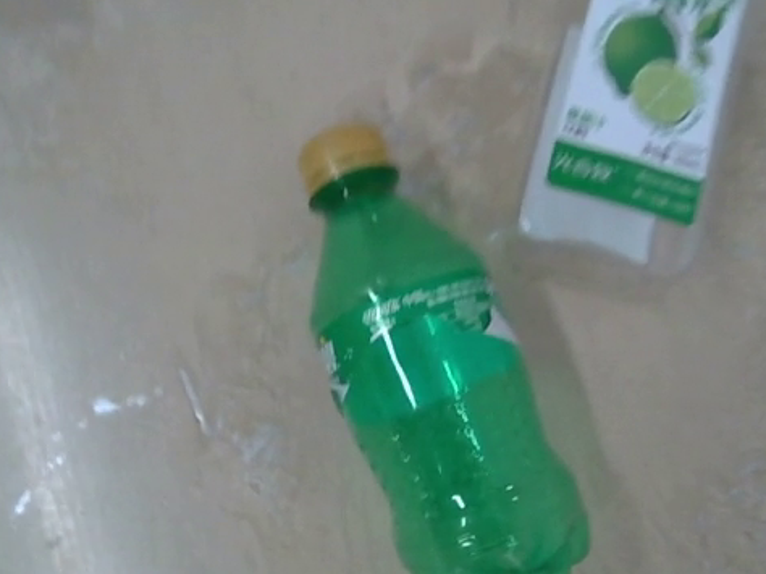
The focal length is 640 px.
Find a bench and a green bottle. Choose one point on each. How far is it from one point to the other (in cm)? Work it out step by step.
Bench: at (101, 322), depth ≈ 23.5 cm
Green bottle: at (438, 437), depth ≈ 18.6 cm
Difference in the image plane ≈ 13.0 cm
Depth difference = 23.5 − 18.6 = 4.9 cm
Total distance = √(difference in the image plane² + depth difference²) = √(13.0² + 4.9²) = 13.9 cm
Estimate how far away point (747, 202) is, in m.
0.258
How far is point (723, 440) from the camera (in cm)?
24.8
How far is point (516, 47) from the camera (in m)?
0.256
